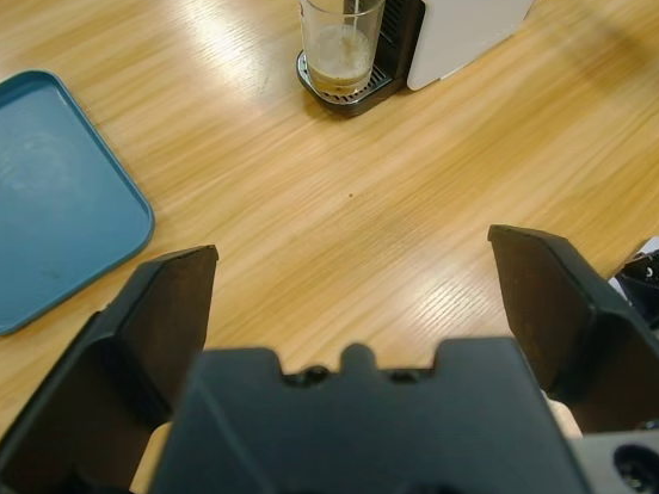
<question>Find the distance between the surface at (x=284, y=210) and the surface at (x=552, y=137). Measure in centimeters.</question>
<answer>Around 30.0 centimeters.</answer>
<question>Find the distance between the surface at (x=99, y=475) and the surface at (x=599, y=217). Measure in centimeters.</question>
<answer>Around 43.4 centimeters.</answer>
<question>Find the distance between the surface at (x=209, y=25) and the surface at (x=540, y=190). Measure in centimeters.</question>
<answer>Around 40.2 centimeters.</answer>
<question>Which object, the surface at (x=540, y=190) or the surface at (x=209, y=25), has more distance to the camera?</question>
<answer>The surface at (x=209, y=25).</answer>
